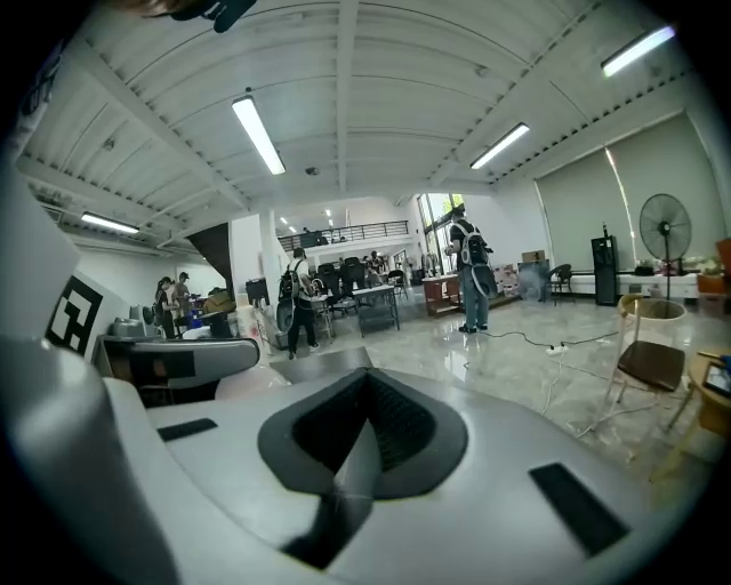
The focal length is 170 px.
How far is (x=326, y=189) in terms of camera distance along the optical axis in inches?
125.29

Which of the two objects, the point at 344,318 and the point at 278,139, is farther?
the point at 344,318

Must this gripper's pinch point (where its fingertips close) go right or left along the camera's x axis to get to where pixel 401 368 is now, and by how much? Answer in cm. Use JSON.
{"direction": "right", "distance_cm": 38.8}

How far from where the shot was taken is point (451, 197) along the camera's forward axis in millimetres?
4937

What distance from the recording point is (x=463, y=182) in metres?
3.541

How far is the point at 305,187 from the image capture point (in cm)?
308.9

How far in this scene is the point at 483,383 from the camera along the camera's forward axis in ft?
3.997

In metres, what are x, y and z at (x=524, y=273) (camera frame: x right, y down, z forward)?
(3.439, -0.275, 3.003)

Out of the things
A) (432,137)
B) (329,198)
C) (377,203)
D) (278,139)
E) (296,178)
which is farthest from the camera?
(377,203)

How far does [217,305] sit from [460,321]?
4.646m

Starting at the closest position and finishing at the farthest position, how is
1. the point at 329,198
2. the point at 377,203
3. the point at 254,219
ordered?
the point at 329,198 < the point at 254,219 < the point at 377,203

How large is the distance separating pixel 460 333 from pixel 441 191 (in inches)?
123.94

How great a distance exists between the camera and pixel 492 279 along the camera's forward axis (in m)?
1.998

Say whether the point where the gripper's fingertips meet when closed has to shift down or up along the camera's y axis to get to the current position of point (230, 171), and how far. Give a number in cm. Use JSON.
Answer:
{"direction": "up", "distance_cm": 183.6}

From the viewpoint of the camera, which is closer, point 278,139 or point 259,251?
point 278,139

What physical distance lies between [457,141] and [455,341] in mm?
3129

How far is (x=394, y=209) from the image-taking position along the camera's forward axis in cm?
548.2

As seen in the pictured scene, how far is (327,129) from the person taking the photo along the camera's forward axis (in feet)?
5.796

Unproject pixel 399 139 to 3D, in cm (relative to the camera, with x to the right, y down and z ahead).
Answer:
(48.3, -220.8, 213.3)

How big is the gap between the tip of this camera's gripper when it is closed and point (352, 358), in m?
0.426

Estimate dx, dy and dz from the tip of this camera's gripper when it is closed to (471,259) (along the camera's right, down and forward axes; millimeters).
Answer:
(1387, -403, 1980)

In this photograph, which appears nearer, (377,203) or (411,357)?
(411,357)

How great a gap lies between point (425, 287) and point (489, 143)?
9.887 feet

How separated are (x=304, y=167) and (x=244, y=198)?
4.569 feet

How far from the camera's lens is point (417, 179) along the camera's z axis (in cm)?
342.5

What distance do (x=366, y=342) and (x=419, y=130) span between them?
10.980 feet

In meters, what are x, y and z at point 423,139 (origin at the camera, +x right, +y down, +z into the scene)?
(0.871, -2.277, 2.151)
